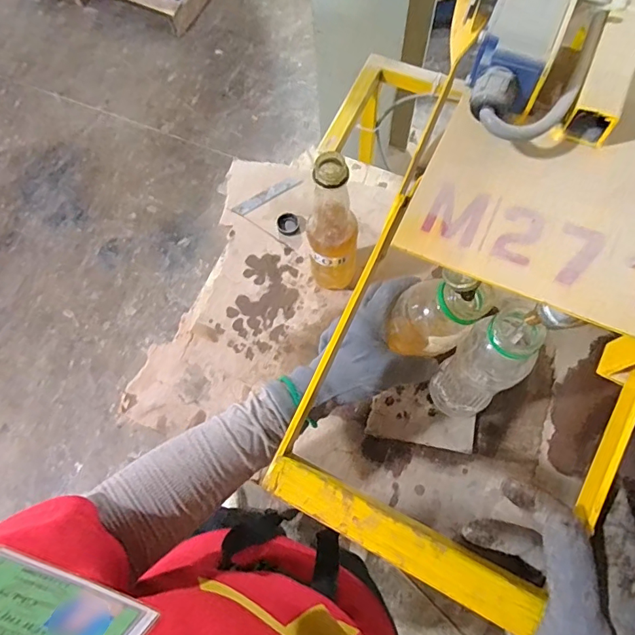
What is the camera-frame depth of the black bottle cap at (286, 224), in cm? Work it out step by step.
Opposite edges: (288, 212), (288, 236)
True size parallel to the image plane ≈ 3.3 cm
Apparent size = 236 − 212 = 24 px
Focal length ≈ 460 px
Depth = focal length × true size / apparent size = 460 × 3.3 / 24 = 63.2 cm
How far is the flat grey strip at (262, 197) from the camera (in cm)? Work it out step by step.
Opposite edges: (235, 213), (297, 178)
True size parallel to the image plane ≈ 9.8 cm
Apparent size = √((297 − 235)² + (213 − 178)²) = 71 px
Depth = focal length × true size / apparent size = 460 × 9.8 / 71 = 63.5 cm
